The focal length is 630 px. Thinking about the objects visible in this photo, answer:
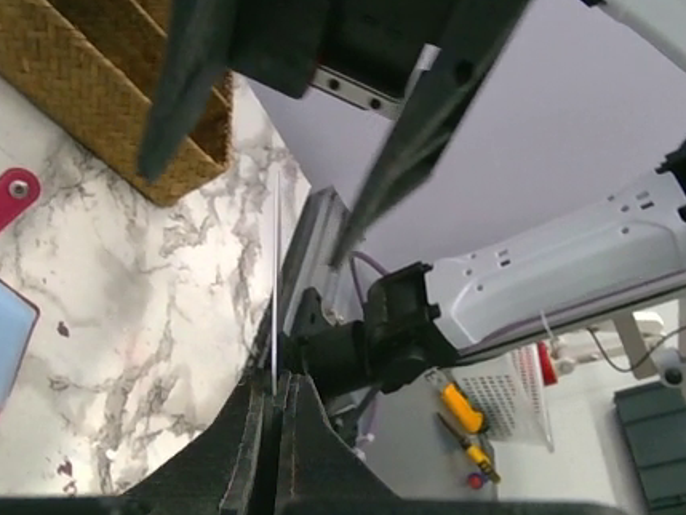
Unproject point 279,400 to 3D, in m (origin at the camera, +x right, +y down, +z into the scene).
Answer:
(-0.012, 0.028, 0.119)

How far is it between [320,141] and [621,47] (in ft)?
1.137

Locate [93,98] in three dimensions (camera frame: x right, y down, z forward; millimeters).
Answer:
(-156, -99, 392)

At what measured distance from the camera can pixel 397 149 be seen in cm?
22.8

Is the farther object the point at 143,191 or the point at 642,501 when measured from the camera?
the point at 642,501

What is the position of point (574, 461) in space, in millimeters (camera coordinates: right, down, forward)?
(1014, 893, 2725)

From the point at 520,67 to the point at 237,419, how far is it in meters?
0.698

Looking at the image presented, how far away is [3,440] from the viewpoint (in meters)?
0.288

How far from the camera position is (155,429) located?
385 mm

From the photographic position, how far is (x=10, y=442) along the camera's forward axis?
11.42 inches

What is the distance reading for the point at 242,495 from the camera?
0.075m

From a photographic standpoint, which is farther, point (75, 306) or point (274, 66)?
point (75, 306)

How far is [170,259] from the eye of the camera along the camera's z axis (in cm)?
46.7

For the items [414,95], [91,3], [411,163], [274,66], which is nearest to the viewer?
[414,95]

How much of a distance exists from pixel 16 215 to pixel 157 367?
0.138 m

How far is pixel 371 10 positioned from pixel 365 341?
0.344 meters

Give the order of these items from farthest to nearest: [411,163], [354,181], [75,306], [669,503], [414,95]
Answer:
[669,503] > [354,181] > [75,306] > [411,163] > [414,95]

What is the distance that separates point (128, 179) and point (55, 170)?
0.209 feet

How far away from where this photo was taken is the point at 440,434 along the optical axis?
0.885 m

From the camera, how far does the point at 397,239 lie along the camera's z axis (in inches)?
34.01

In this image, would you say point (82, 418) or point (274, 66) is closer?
point (274, 66)

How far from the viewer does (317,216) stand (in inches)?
30.15

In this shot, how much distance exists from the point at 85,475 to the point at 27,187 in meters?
0.156
